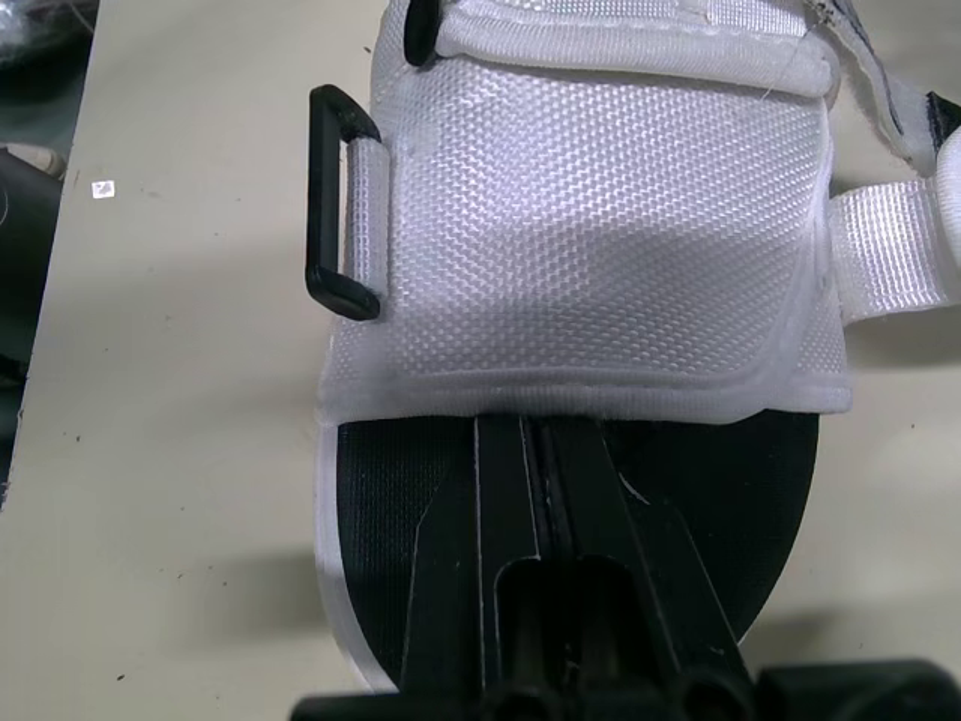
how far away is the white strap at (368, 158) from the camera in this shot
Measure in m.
0.091 m
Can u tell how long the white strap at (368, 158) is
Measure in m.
0.023 m
